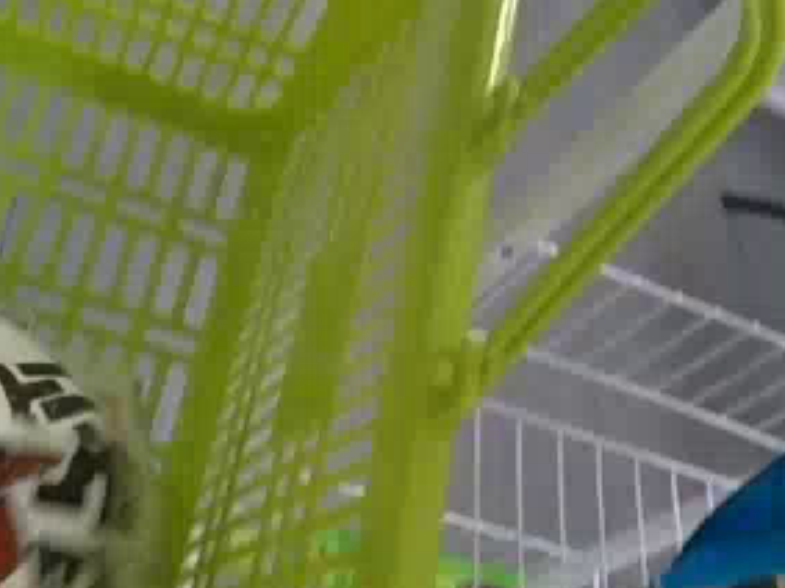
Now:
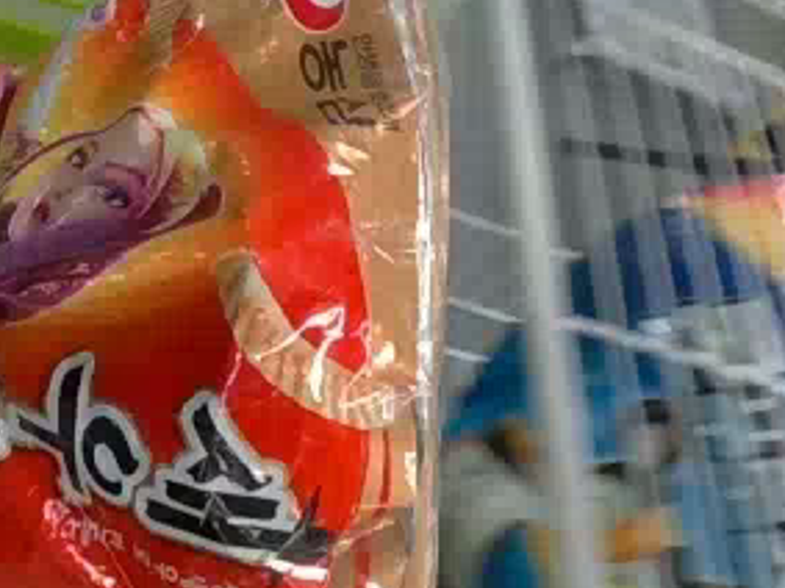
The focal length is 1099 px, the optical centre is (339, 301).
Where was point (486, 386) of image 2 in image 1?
[732, 530]
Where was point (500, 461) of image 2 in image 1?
out of view
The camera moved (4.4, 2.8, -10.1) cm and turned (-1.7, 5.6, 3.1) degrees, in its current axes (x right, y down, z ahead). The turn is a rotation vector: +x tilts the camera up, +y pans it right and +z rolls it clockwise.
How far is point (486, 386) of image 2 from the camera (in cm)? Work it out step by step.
Match in image 1: (732, 530)
Lens distortion: small
Without the rotation = (732, 530) rotated by (1.7, -5.6, -3.1) degrees = (623, 472)
Shift in x = 623 - 486 = 137 px
Pixels from centre = 623 - 339 = 284 px
Depth = (focal length · move right - pixels from centre · move ahead) / shift = (1099 · 4.4 - 284 · (-10.1)) / 137 = (4835.6 - (-2868.4)) / 137 = 7704 / 137 = 56.2 cm
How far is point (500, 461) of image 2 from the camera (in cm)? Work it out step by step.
Match in image 1: out of view, so can't triangulate
Depth by eye ≈ 52.2 cm
